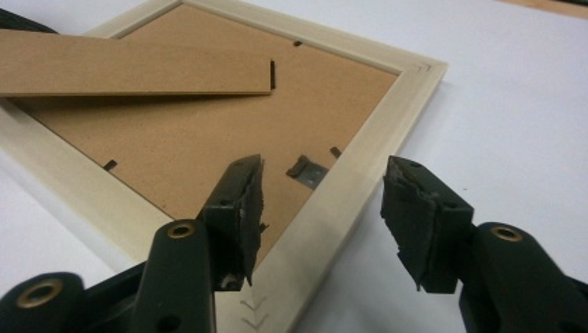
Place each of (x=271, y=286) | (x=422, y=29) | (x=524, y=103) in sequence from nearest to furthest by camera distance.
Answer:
1. (x=271, y=286)
2. (x=524, y=103)
3. (x=422, y=29)

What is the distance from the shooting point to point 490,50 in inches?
9.35

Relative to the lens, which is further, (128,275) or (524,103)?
(524,103)

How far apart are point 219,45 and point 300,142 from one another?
0.114 metres

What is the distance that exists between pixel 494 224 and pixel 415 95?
0.125 meters

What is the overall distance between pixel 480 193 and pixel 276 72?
141 millimetres

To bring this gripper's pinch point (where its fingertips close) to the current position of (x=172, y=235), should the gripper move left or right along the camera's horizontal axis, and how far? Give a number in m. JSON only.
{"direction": "left", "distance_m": 0.035}

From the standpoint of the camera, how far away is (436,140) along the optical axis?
0.182 meters

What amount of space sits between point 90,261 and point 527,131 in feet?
0.834

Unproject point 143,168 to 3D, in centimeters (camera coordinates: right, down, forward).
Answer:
(-7.8, 0.1, 15.7)

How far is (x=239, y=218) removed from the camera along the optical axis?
70 millimetres

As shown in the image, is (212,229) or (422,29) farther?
(422,29)

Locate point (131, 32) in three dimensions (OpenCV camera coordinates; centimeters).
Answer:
(-13.0, -10.7, 23.9)

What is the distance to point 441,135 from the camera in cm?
18.5

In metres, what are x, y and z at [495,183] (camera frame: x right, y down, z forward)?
(0.110, 0.010, 0.162)

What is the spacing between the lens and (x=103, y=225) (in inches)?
5.25

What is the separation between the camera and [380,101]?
0.176 m

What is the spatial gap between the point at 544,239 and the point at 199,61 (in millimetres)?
212

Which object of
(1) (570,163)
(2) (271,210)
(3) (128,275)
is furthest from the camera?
(1) (570,163)

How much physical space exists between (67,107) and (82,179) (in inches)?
2.67

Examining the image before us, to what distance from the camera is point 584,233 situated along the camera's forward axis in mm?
144

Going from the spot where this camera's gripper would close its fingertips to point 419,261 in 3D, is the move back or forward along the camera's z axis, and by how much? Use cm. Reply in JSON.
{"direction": "back", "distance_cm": 3.5}

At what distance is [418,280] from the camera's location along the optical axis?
0.078m

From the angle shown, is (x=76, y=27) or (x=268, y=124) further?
(x=76, y=27)

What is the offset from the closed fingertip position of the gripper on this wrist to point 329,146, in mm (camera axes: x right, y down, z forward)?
(10, -17, 48)

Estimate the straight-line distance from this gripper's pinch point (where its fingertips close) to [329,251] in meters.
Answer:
0.030

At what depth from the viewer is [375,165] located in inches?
5.80
